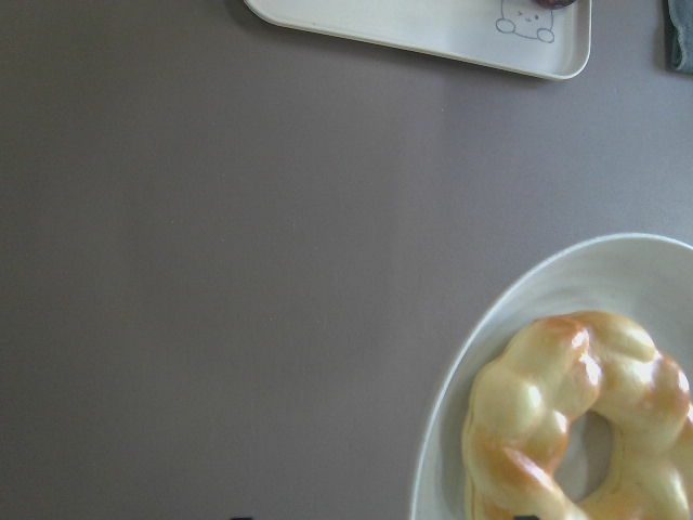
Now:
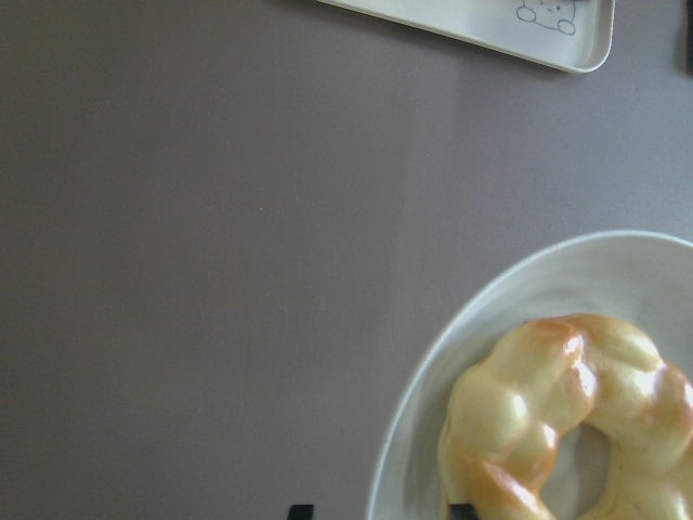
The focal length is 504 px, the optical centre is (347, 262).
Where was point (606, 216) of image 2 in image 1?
[597, 216]
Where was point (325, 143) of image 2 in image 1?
[317, 167]
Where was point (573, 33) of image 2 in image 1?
[552, 40]
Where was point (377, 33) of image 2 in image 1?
[361, 56]
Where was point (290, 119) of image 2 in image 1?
[282, 147]
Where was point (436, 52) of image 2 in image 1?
[420, 70]
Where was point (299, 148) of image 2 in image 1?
[292, 174]
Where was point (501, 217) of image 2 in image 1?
[494, 225]
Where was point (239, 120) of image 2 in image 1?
[232, 152]
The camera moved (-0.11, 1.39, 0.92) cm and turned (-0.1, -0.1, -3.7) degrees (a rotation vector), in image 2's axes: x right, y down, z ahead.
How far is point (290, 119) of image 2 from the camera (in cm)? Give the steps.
In image 1: (282, 147)
Lens distortion: small
Without the rotation = (282, 147) rotated by (0.1, 0.1, 3.7) degrees = (290, 142)
Disparity in y = 142 - 119 = 23 px
Pixels from centre = 142 - 262 = -120 px
Depth = (focal length * move down - pixels from centre * move ahead) / disparity = (504 * 1.39 - (-120) * 0.92) / 23 = (700.56 - (-110.4)) / 23 = 810.96 / 23 = 35.3 cm
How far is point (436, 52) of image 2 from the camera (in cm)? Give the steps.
In image 1: (420, 70)
Lens distortion: small
Without the rotation = (420, 70) rotated by (0.1, 0.1, 3.7) degrees = (433, 74)
Disparity in y = 74 - 52 = 22 px
Pixels from centre = 74 - 262 = -188 px
Depth = (focal length * move down - pixels from centre * move ahead) / disparity = (504 * 1.39 - (-188) * 0.92) / 22 = (700.56 - (-172.96)) / 22 = 873.52 / 22 = 39.7 cm
